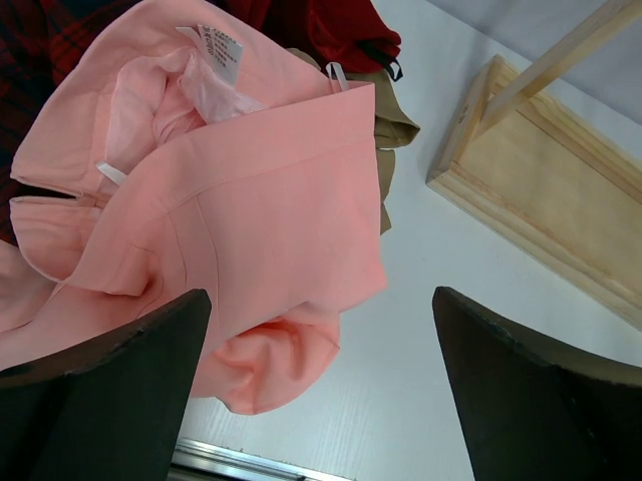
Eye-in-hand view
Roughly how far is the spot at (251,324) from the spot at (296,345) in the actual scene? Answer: 0.058 meters
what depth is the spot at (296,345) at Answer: 0.310 meters
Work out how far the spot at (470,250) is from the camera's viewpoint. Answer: 0.531 meters
